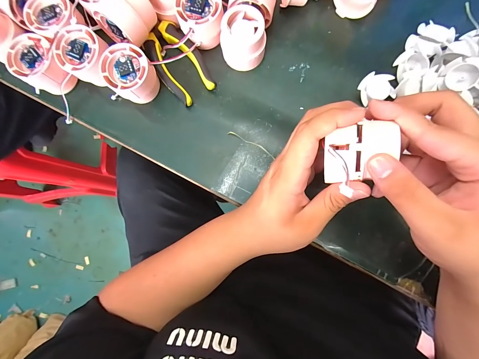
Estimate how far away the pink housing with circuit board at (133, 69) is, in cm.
28.2
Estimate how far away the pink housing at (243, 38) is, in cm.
28.1
